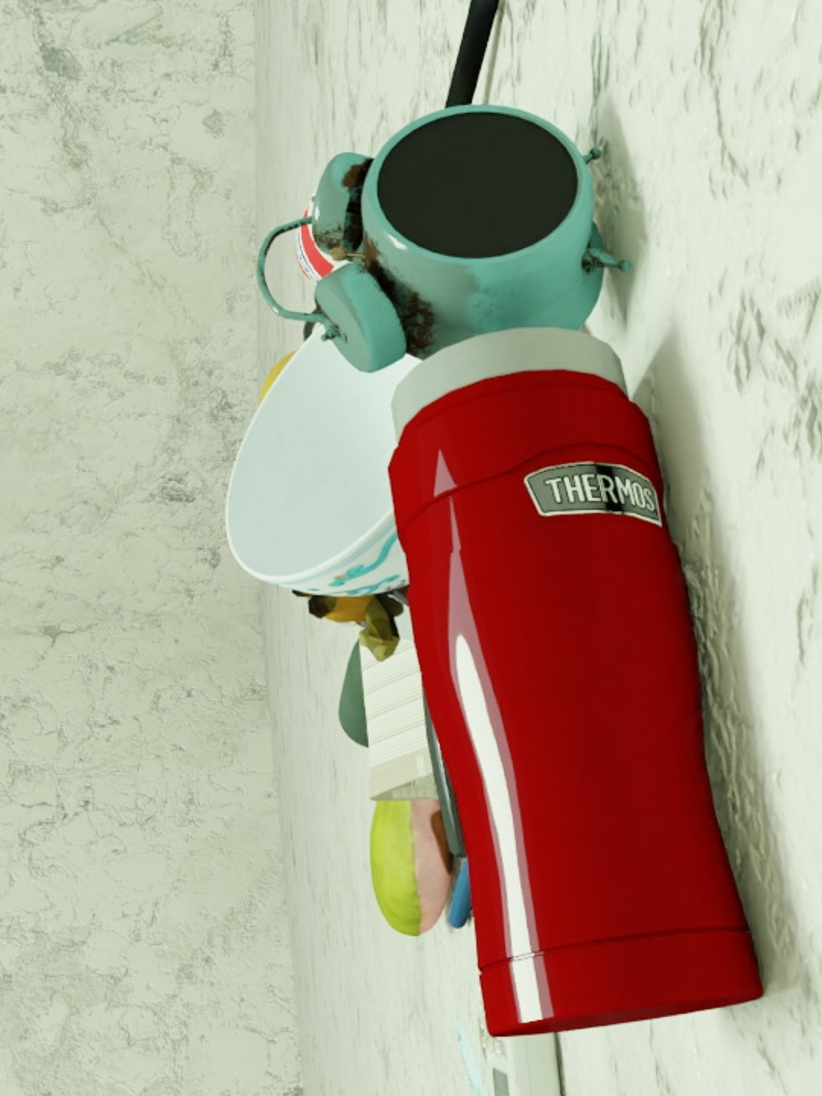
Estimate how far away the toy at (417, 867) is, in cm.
87.5
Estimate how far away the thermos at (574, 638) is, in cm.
42.9
